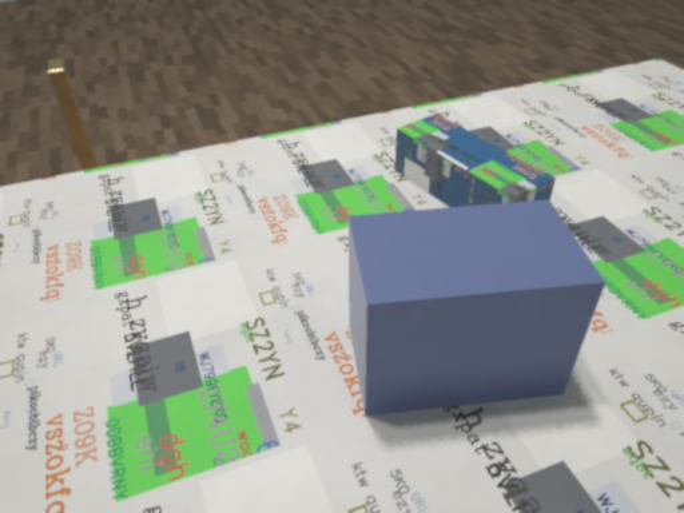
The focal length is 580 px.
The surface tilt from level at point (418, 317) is 90°.
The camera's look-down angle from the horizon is 40°.
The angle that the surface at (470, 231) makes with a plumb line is 90°.
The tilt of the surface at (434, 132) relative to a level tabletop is 0°.
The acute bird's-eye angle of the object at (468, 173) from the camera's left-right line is 55°.
